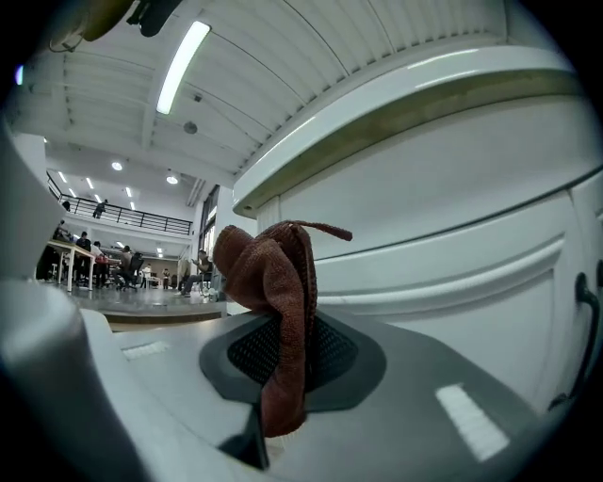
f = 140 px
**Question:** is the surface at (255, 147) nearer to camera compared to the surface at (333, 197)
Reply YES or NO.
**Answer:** NO

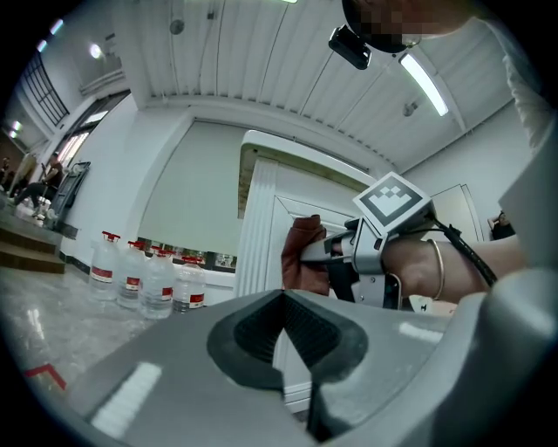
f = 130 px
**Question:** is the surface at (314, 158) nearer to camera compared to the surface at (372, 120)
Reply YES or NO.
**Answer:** YES

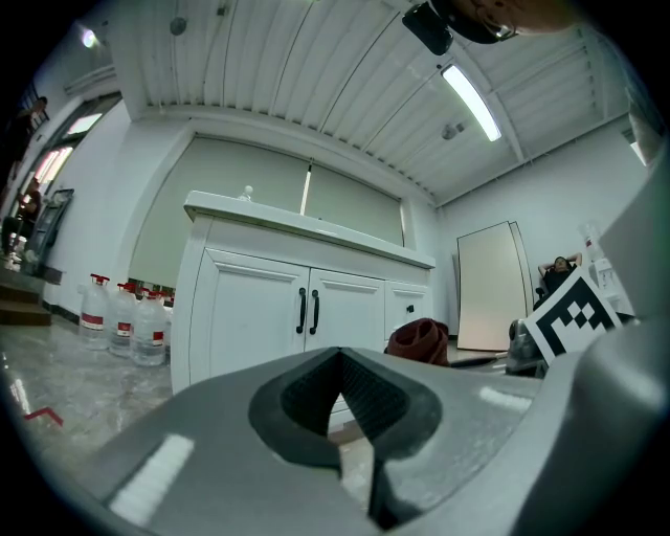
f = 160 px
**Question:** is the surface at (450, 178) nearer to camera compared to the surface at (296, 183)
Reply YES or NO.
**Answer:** NO

